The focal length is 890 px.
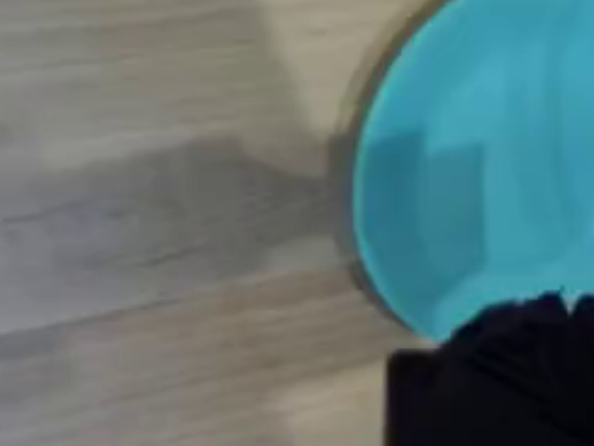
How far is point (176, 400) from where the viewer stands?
24.5 cm

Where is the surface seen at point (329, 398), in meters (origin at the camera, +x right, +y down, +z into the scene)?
(0.010, 0.053, 0.266)

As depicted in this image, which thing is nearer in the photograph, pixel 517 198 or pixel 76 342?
pixel 76 342

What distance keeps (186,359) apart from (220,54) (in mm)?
82

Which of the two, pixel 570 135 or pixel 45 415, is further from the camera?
pixel 570 135

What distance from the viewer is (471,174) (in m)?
0.255

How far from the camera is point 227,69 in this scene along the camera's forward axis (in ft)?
0.727

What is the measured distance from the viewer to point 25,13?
0.656 ft

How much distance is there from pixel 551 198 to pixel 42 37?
0.154m

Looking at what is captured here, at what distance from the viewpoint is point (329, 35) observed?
0.752 feet

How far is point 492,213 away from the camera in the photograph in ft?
0.862

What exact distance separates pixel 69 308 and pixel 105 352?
0.053 feet

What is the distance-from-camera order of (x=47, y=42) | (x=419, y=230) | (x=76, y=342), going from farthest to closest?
1. (x=419, y=230)
2. (x=76, y=342)
3. (x=47, y=42)

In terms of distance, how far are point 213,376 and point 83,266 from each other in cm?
4.9

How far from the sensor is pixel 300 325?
0.831ft

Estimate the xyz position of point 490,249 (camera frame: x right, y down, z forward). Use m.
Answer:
(0.059, 0.008, 0.266)

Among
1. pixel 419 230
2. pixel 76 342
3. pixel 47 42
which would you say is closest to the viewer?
pixel 47 42

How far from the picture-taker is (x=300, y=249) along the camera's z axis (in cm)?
24.5

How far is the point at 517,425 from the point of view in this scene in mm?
144

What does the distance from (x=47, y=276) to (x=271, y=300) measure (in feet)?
0.198

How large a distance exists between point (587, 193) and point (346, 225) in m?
0.082

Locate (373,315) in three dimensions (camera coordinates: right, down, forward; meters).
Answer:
(0.023, 0.028, 0.262)

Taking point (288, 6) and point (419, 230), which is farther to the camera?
point (419, 230)
